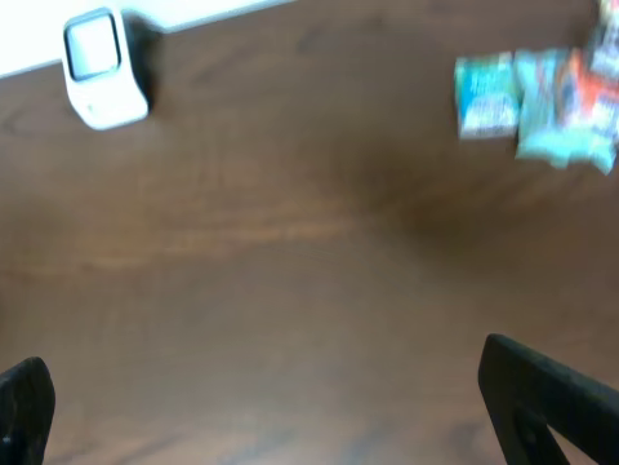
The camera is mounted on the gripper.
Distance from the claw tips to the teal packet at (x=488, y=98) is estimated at 17 in.
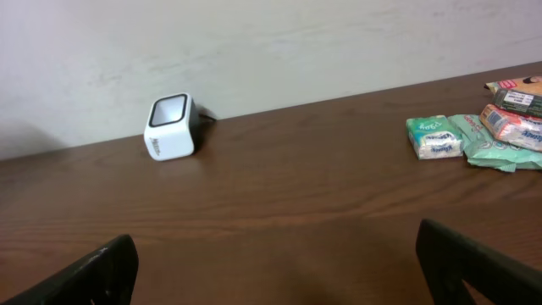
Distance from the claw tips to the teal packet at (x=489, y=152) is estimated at 14 in.
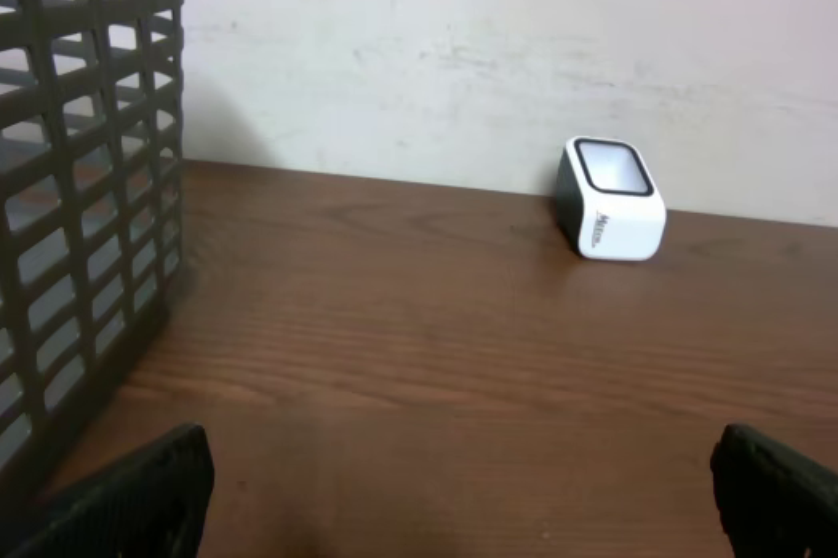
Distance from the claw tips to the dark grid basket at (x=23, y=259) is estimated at 8 in.
